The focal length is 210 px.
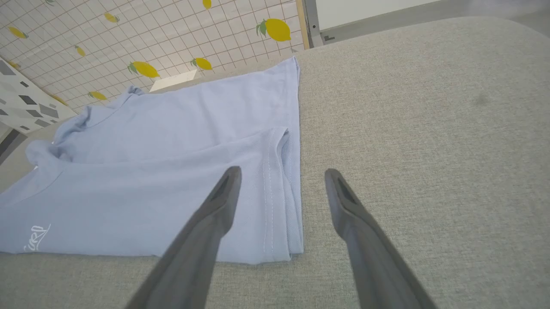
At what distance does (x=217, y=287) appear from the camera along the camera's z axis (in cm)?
16.8

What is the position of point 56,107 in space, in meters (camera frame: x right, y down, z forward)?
(-1.187, -0.248, 1.093)

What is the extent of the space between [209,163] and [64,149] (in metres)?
0.30

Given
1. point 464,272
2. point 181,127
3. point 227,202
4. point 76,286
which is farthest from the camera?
point 181,127

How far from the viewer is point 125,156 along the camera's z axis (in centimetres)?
29.4

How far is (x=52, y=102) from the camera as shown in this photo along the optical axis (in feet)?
3.50

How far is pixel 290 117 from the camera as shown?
25.0cm

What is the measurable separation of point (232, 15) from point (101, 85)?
0.74 meters

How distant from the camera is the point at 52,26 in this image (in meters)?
0.76

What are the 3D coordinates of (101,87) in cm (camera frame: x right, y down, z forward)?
(-83.8, -31.6, 99.5)

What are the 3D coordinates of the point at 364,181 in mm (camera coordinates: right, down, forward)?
(76, 24, 182)

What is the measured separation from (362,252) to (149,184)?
9.97 inches

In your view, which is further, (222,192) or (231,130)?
(231,130)

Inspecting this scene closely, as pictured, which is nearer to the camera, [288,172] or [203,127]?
[288,172]

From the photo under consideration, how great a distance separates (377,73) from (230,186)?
0.828ft

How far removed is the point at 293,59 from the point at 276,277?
0.923 feet

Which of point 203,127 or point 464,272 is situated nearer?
point 464,272

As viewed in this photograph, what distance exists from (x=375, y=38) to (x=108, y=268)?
0.45 m

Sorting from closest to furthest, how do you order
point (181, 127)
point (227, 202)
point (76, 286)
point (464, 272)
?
point (227, 202), point (464, 272), point (76, 286), point (181, 127)

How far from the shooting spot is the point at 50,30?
0.77m

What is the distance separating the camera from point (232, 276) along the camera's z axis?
169 millimetres

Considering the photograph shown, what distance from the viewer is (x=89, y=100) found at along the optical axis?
106.2 cm

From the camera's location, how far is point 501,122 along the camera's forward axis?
0.18 meters
